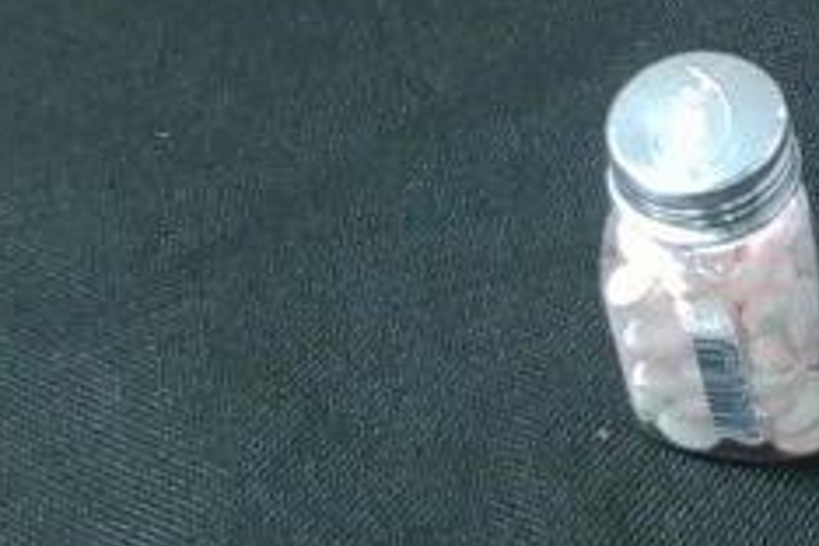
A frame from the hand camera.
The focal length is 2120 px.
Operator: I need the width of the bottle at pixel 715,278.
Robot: 4.0 cm
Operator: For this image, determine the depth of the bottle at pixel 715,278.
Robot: 36.6 cm
